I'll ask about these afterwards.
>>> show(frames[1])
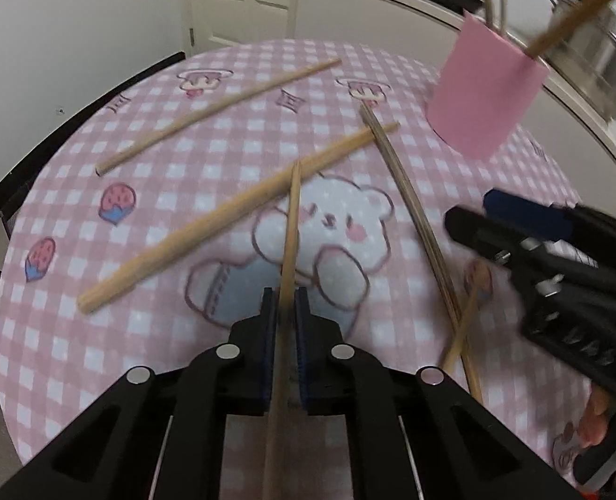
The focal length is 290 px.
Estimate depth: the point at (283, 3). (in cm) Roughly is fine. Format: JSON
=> {"value_cm": 83}
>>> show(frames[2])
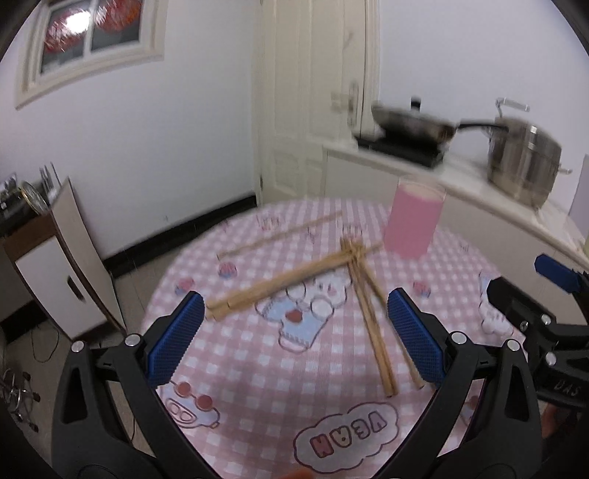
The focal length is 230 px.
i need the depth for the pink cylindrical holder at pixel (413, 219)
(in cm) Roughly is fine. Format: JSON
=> {"value_cm": 30}
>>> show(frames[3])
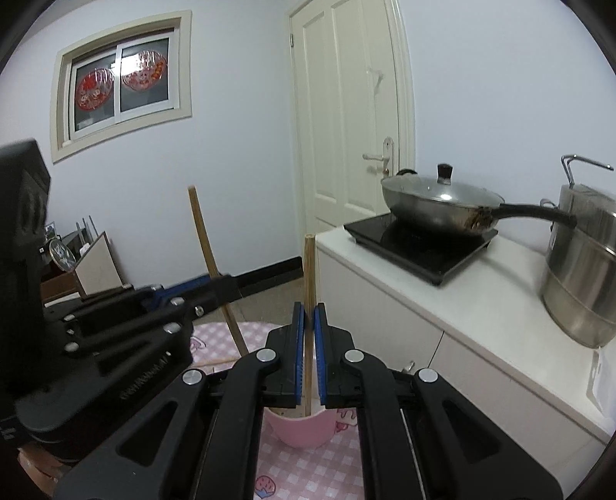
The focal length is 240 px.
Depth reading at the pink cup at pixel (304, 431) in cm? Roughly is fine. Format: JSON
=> {"value_cm": 18}
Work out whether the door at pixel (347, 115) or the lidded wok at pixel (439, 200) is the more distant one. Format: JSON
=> {"value": "door"}
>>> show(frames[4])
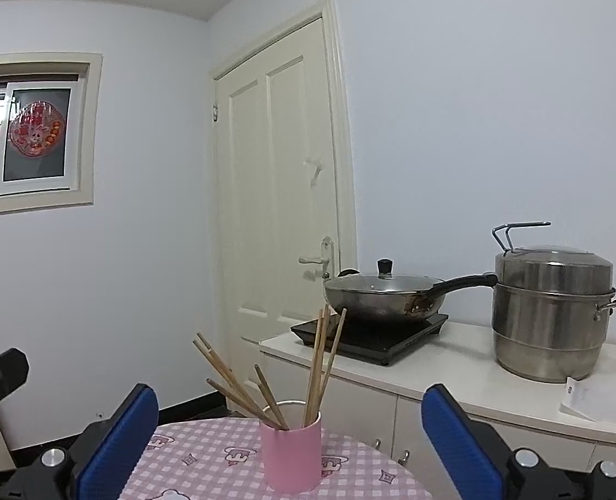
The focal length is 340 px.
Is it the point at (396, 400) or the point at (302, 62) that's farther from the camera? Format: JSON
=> {"value": "point at (302, 62)"}
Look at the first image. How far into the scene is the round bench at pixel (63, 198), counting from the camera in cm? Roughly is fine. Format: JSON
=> {"value_cm": 14}
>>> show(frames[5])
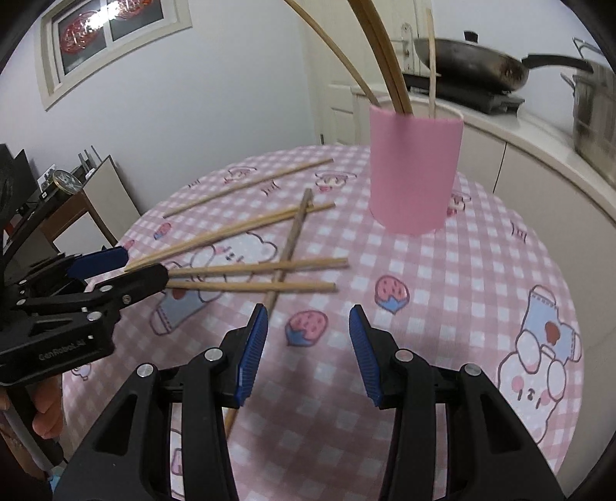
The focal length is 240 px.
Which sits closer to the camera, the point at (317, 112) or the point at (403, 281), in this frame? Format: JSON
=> {"value": "point at (403, 281)"}
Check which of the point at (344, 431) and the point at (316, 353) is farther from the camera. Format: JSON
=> {"value": "point at (316, 353)"}
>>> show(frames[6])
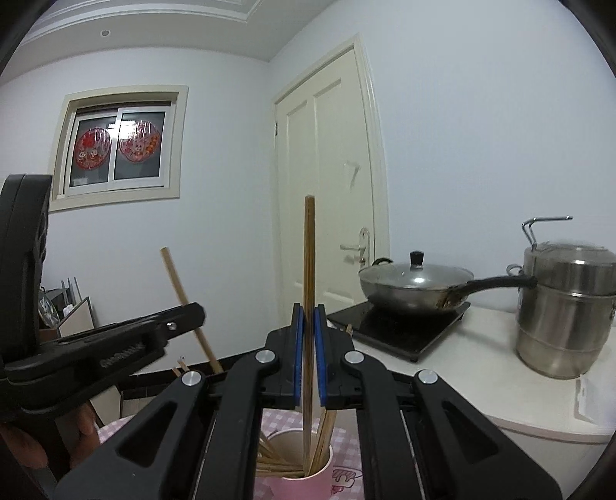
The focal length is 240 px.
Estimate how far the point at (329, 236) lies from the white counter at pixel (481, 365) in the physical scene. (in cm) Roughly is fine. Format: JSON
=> {"value_cm": 99}
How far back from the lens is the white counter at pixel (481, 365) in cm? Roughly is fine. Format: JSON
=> {"value_cm": 34}
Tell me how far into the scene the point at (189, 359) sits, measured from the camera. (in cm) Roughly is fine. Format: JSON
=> {"value_cm": 143}
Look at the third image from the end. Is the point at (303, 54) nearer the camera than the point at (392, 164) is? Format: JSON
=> {"value": false}
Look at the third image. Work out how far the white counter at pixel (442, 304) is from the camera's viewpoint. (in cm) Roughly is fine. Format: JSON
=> {"value_cm": 34}
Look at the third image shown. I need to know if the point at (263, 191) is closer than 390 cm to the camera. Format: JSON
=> {"value": true}
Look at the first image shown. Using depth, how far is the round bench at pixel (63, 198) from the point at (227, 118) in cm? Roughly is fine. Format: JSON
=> {"value_cm": 13}
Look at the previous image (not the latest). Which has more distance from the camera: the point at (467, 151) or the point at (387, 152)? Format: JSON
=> {"value": "point at (467, 151)"}
